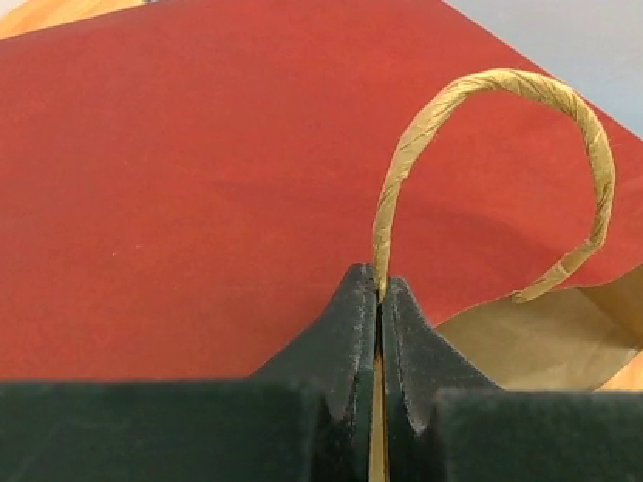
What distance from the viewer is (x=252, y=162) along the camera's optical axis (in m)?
0.215

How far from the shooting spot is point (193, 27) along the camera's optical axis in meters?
0.269

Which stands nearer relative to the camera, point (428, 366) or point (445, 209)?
point (428, 366)

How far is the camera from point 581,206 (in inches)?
8.52

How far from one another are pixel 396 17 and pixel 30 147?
0.177 metres

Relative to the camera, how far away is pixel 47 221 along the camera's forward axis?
193 mm

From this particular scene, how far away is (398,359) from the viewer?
0.090m

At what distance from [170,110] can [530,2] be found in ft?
1.027

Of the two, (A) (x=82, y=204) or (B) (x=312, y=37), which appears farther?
(B) (x=312, y=37)

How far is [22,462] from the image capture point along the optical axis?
34 millimetres

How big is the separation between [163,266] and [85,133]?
0.225 ft

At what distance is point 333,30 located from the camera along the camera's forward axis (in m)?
0.279

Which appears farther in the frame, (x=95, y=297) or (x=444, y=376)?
(x=95, y=297)

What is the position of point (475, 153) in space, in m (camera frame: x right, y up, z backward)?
(0.060, 0.034, -0.229)

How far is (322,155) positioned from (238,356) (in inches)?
3.43

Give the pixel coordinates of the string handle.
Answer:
[500, 79]

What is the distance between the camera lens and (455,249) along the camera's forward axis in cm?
19.4

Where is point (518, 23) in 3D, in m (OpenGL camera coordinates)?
(0.151, 0.166, -0.441)
